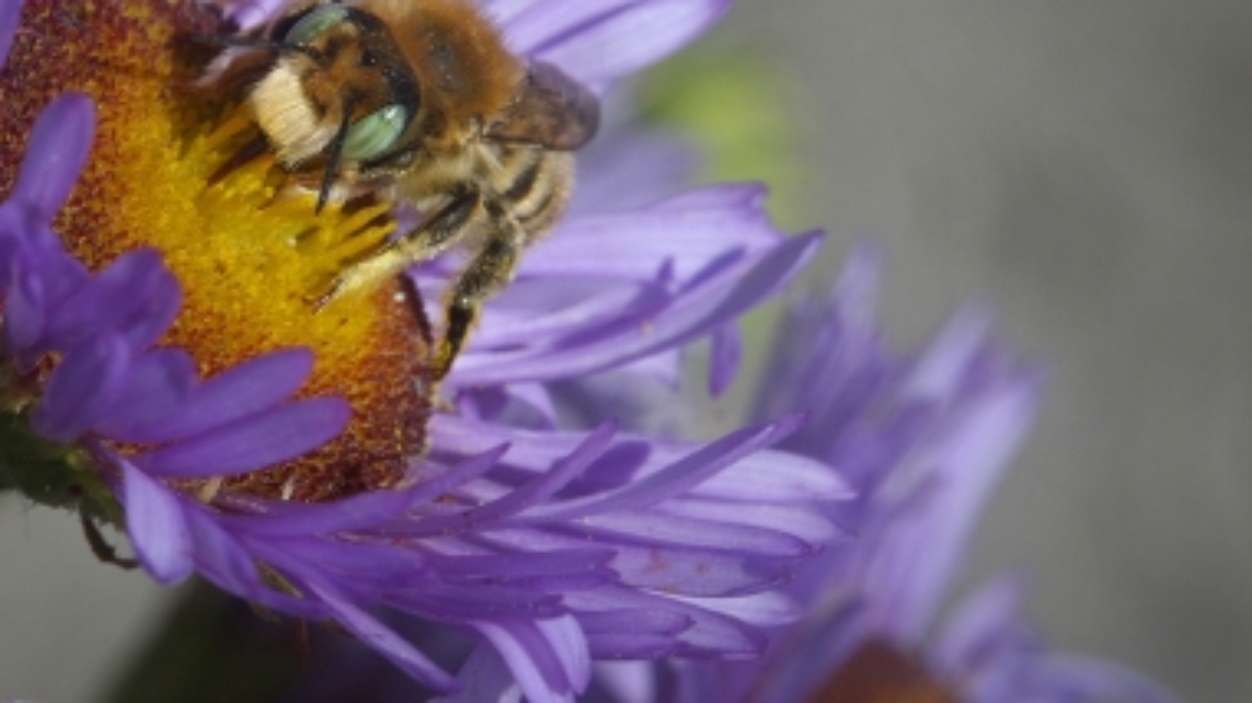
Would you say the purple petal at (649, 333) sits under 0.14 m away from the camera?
Yes.
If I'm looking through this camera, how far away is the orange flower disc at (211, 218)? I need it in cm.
Somewhere near 8.0 cm.
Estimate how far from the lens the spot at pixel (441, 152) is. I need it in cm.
I'd say 8.3 cm.
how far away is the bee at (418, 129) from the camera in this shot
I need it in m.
The bee at (418, 129) sits about 0.082 m away.
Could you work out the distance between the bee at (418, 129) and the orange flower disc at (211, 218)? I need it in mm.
Roughly 6 mm.
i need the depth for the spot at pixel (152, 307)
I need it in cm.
7.0 cm, roughly.
